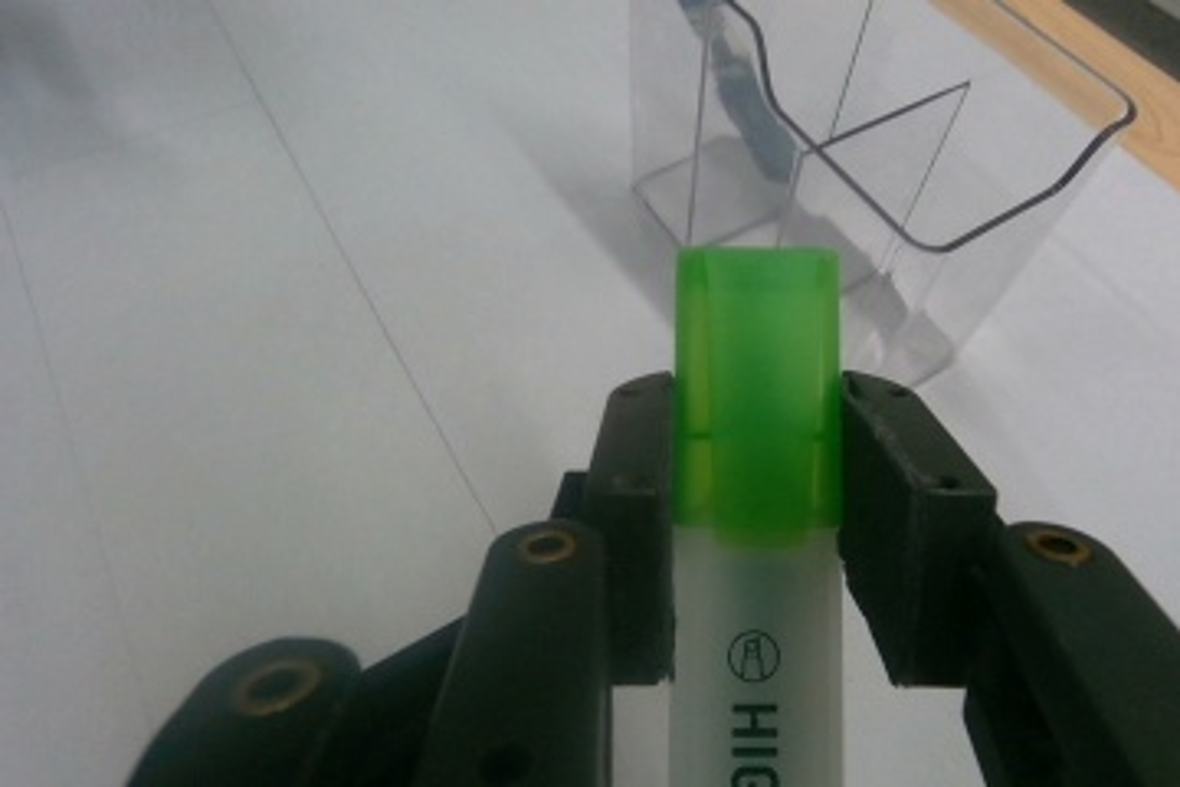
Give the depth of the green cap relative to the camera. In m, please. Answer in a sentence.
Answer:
The depth is 0.091 metres.
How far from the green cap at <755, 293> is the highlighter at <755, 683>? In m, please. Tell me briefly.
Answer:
Just about 0.048 metres.
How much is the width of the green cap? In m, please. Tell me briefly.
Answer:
0.021 metres wide.
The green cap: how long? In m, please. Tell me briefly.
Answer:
close to 0.037 metres
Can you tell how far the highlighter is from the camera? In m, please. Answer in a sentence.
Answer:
It's roughly 0.087 metres from the lens.
